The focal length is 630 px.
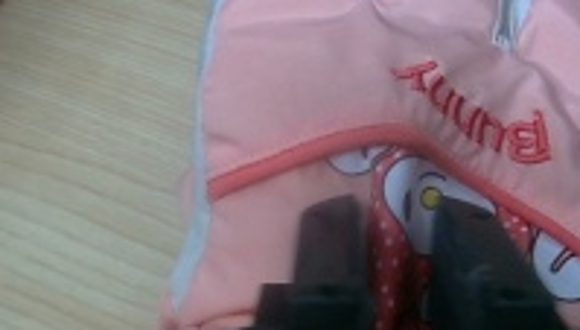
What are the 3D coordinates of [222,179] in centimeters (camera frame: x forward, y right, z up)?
(11.4, -1.2, -0.3)

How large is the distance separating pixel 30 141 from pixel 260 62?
14.5 centimetres

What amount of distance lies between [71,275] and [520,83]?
15.0 cm

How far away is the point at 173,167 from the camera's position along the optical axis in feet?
0.713

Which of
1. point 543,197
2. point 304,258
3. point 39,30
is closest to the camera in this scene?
point 304,258

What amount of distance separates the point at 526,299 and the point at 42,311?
0.167 m

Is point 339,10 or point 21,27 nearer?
point 339,10

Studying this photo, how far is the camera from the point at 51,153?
9.14 inches

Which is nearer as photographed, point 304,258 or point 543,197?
point 304,258

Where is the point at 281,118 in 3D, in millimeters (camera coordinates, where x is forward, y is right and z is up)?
(116, -1, 8)

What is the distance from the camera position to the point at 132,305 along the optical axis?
19.4cm

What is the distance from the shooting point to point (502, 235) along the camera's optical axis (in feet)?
0.302

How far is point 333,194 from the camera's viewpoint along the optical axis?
111 mm

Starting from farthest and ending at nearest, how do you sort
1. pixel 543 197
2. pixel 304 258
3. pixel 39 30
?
pixel 39 30, pixel 543 197, pixel 304 258

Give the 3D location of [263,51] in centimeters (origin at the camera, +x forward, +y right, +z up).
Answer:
(12.4, -0.5, 2.1)

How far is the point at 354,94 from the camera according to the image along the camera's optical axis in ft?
0.375

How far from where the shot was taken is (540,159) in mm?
111

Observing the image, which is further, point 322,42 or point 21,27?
point 21,27

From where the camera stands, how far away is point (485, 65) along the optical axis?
121 millimetres

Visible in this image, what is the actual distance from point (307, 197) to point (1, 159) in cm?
16.5

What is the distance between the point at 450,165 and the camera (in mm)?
111

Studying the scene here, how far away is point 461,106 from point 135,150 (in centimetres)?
13.9
